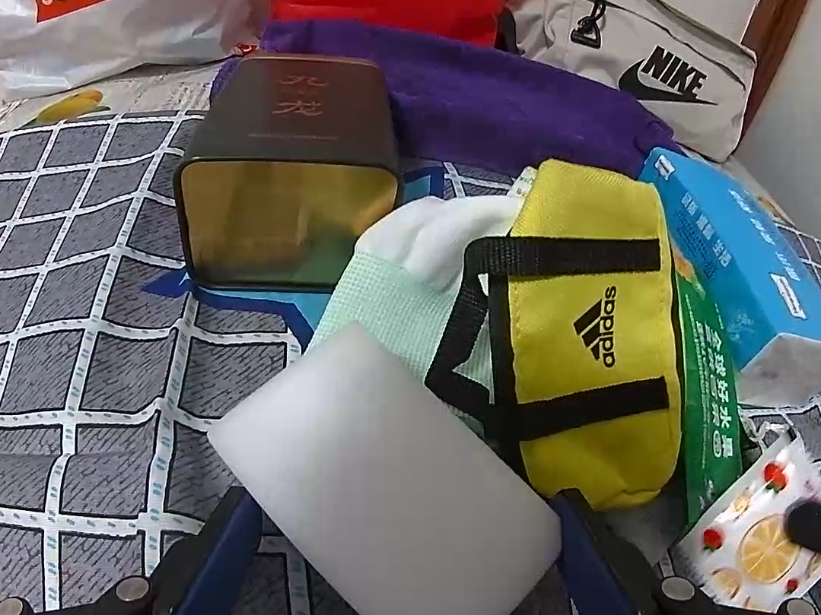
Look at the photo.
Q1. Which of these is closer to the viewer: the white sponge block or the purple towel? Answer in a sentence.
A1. The white sponge block is the nearer one.

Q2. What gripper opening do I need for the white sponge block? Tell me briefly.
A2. Around 47 mm, I'd say.

